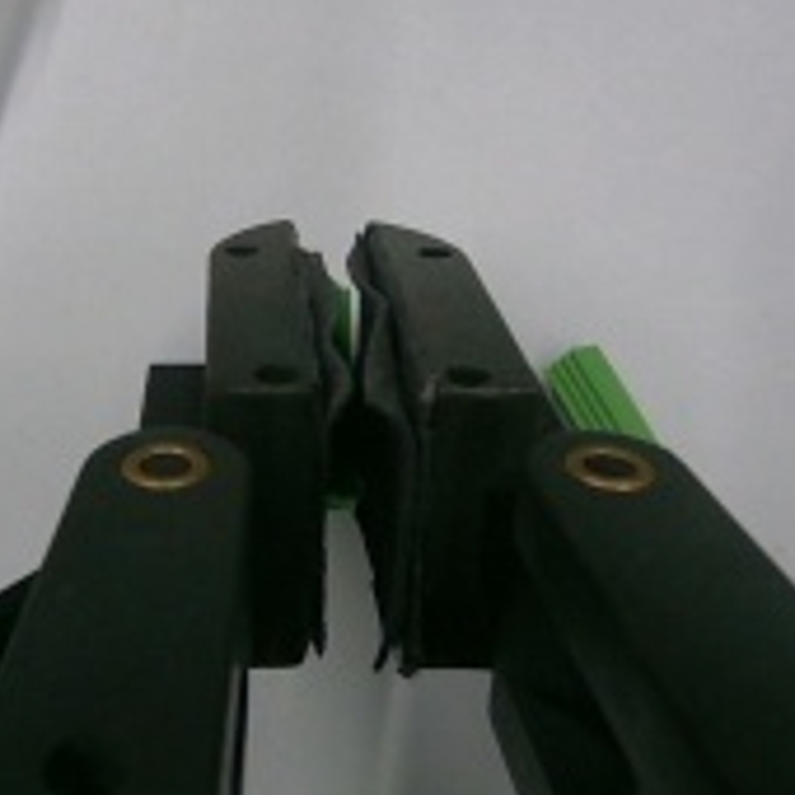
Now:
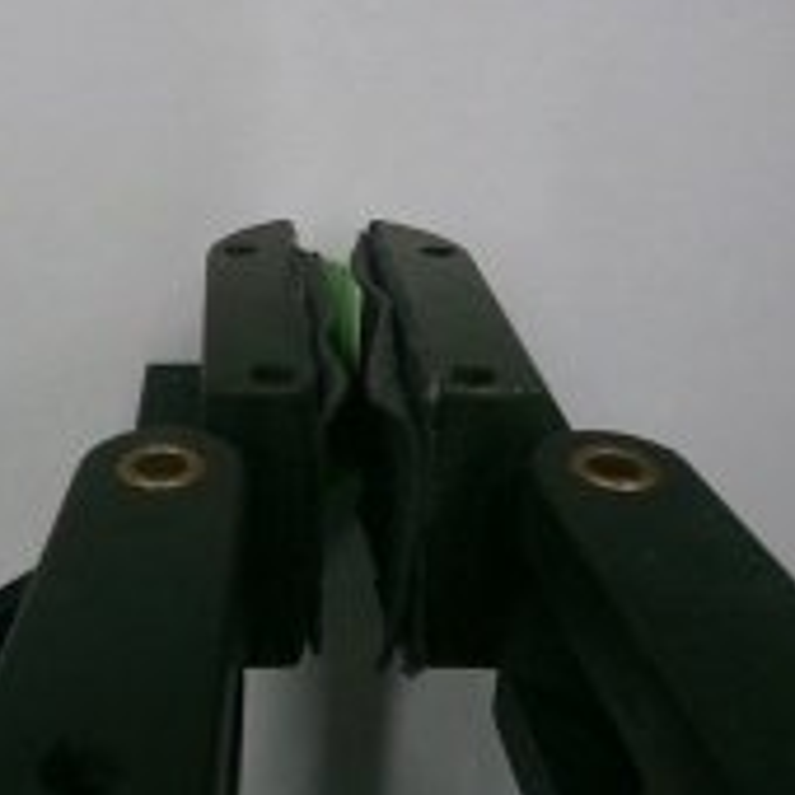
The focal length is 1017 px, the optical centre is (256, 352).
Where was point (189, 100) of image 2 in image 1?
[458, 173]
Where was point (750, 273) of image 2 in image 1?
out of view
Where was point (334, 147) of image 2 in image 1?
[602, 221]
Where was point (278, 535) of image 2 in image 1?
on the gripper
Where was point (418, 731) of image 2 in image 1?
out of view
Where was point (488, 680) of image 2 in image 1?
on the gripper
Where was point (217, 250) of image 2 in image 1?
on the gripper
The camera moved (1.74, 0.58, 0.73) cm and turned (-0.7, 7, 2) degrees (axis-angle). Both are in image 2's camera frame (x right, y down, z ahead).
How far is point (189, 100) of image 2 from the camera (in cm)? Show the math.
Match in image 1: (458, 173)
Lens distortion: small
With the camera's turn undone = (458, 173) rotated by (0.7, -7, -2) degrees = (325, 158)
Parallax in x = 325 - 189 = 136 px
Pixels from centre = 325 - 256 = 69 px
Depth = (focal length * move right - pixels from centre * move ahead) / parallax = (1017 * 1.74 - 69 * 0.73) / 136 = (1769.58 - 50.37) / 136 = 1719.21 / 136 = 12.6 cm
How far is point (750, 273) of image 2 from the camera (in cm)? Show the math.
Match in image 1: out of view, so can't triangulate
Depth ~ 11.8 cm
